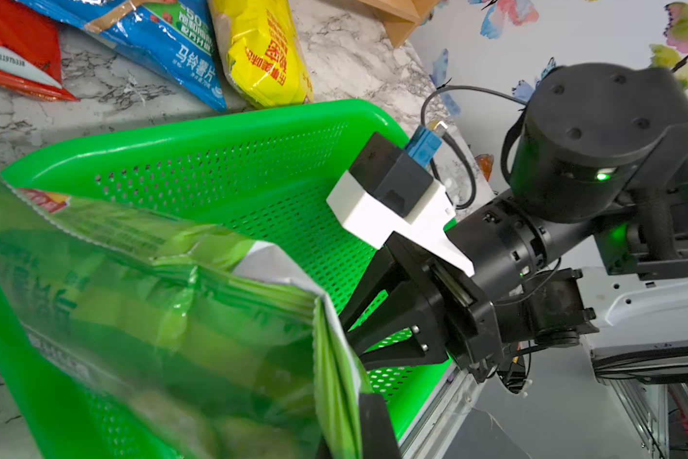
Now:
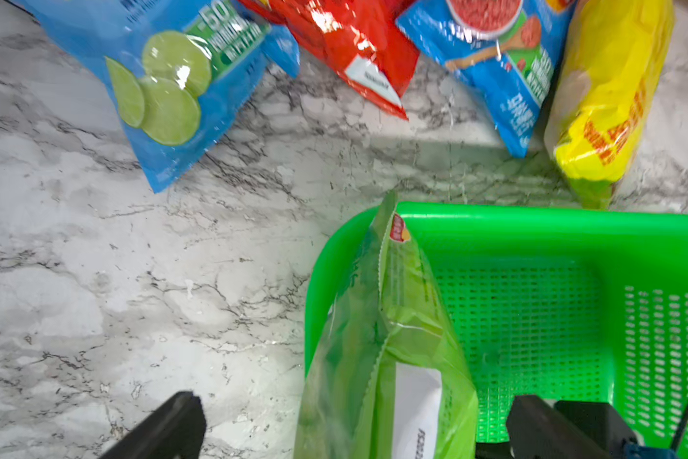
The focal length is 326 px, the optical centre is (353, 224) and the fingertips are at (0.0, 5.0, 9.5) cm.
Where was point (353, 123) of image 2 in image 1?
[5, 124]
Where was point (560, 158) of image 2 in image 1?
[243, 85]
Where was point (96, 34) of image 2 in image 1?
out of view
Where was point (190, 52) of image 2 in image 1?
out of view
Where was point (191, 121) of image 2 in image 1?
out of view
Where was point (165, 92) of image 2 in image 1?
out of view
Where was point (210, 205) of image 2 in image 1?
out of view
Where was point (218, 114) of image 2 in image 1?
out of view
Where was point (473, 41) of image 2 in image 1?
[103, 0]
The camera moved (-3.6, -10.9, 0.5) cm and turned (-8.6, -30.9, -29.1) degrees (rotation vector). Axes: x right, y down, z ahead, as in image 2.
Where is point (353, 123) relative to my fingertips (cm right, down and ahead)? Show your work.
Match in image 1: (5, 124)
Lens distortion: small
Corrected for the turn = (5, 124) rotated by (8.6, 30.9, 29.1) degrees = (318, 15)
Shift in y = 15 - 123 = -108 px
Pixels from centre = 15 - 224 = -209 px
Depth = (focal length · move down - pixels from centre · move ahead) / shift = (326 · (-10.9) - (-209) · 0.5) / (-108) = (-3553.4 - (-104.5)) / (-108) = -3448.9 / (-108) = 31.9 cm
Right of the camera ≈ 0.0 cm
Down from the camera ≈ -9.2 cm
From the fingertips = (right, down, depth) - fingertips = (0.0, -9.2, 31.9) - (0.0, 5.0, 9.5) = (0.0, -14.2, 22.4) cm
Would the fingertips close on that exact spot? no
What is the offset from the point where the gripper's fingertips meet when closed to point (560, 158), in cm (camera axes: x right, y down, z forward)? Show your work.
Match in image 1: (243, 85)
Lens distortion: small
Corrected for the turn = (243, 85) rotated by (8.6, 30.9, 29.1) degrees = (520, 25)
Shift in y = 25 - 158 = -133 px
Pixels from centre = 25 - 224 = -199 px
Depth = (focal length · move down - pixels from centre · move ahead) / shift = (326 · (-10.9) - (-199) · 0.5) / (-133) = (-3553.4 - (-99.5)) / (-133) = -3453.9 / (-133) = 26.0 cm
Right of the camera ≈ 16.6 cm
Down from the camera ≈ -4.9 cm
From the fingertips = (right, down, depth) - fingertips = (16.6, -4.9, 26.0) - (0.0, 5.0, 9.5) = (16.6, -9.9, 16.5) cm
Would the fingertips close on that exact spot? no
